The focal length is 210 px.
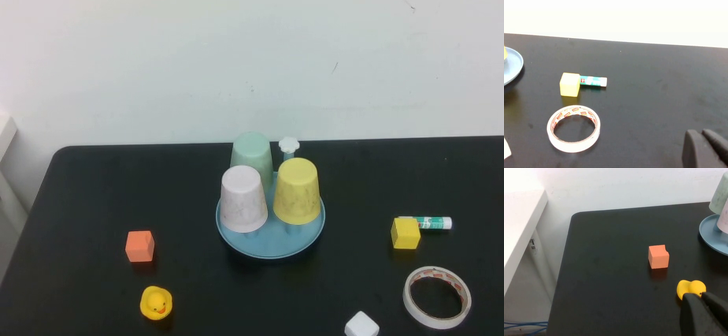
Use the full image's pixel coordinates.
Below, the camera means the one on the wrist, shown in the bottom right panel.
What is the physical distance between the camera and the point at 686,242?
0.550 meters

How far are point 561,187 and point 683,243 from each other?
0.418m

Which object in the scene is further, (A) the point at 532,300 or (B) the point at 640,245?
(A) the point at 532,300

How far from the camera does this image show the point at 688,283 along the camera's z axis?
0.416 m

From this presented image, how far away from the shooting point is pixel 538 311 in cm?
113.8

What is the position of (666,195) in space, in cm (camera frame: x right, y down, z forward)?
(16.4, -19.4, 70.5)

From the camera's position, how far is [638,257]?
0.515 m

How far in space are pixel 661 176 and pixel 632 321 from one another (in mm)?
472

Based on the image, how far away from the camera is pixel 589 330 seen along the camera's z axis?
1.223ft

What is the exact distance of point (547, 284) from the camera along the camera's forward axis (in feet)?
2.990

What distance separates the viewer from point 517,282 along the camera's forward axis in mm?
979

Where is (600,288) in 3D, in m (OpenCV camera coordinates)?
(-0.034, 0.072, 0.446)

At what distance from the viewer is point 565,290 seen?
0.448 m

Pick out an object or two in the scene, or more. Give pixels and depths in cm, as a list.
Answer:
- yellow duck (690, 289): 39.6 cm

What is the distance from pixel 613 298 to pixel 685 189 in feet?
1.517

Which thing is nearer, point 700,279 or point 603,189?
point 700,279

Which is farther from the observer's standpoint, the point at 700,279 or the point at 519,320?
the point at 519,320

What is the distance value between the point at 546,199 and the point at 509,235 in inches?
9.62
